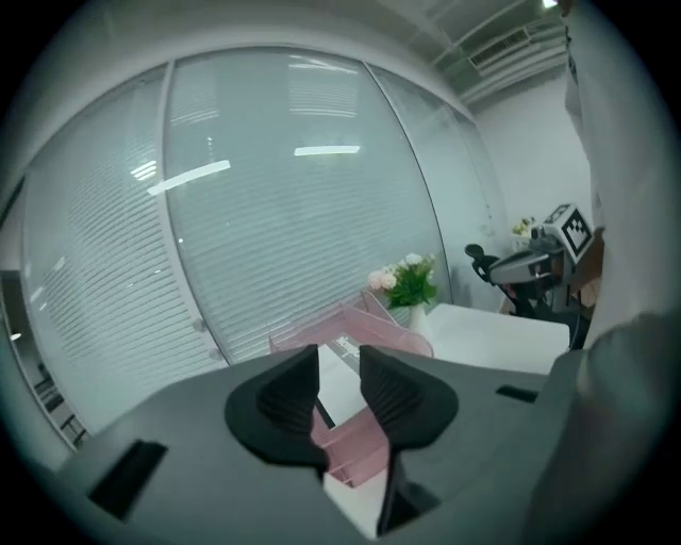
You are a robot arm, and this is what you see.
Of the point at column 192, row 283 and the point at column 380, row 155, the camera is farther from the point at column 380, row 155.
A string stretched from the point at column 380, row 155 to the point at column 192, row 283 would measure 0.873 metres.
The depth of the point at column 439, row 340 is 0.538 metres.
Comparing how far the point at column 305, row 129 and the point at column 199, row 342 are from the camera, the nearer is the point at column 199, row 342.
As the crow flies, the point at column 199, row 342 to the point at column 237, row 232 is 0.343 metres.
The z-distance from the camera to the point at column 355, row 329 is 0.428 metres.
